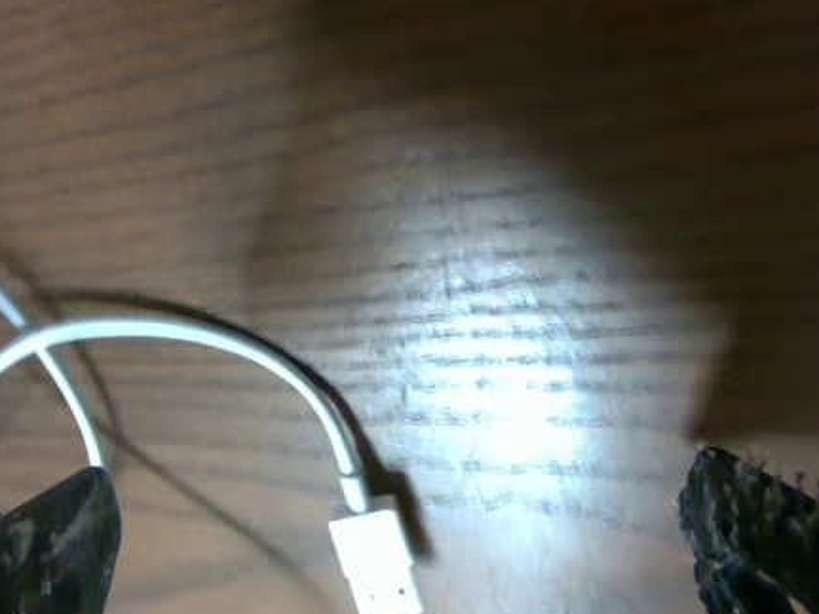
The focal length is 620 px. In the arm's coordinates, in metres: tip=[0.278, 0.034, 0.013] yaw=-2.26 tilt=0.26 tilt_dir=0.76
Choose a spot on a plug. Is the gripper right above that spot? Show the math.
Plug: pixel (365, 535)
Going straight down, the gripper lands at: (419, 428)
Gap right in the image ≈ -0.010 m
Gap up in the image ≈ -0.025 m
Image right, in the arm's axes = (cos(yaw), sin(yaw)) = (cos(-2.26), sin(-2.26)) = (-0.636, -0.772)
Image up, in the arm's axes = (-sin(yaw), cos(yaw)) = (0.772, -0.636)
Move = gap right · image right + gap up · image up = -0.010 · (-0.636, -0.772) + (-0.025) · (0.772, -0.636) = (-0.013, 0.024) m
New position = tip + move = (0.278, 0.034) + (-0.013, 0.024) = (0.265, 0.058) m
Distance to move = √((-0.013)² + 0.024²) = 0.027 m
Lined up (within 0.02 m)? 0.027 ≥ 0.02, so no
